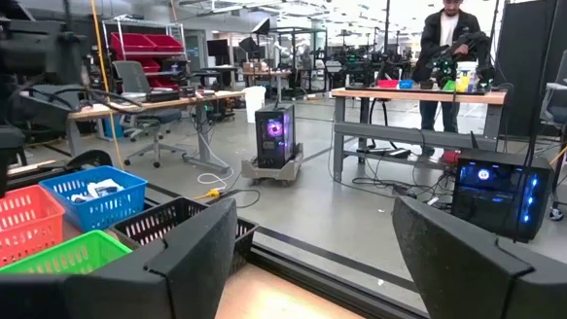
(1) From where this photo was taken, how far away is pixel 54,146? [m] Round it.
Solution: 3.34m
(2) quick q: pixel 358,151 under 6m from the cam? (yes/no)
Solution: yes
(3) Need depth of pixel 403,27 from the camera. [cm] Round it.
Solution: 430cm
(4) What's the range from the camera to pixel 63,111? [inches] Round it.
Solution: 17in
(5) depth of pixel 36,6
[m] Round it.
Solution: 3.34m
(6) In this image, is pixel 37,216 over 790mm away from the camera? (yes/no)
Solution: no
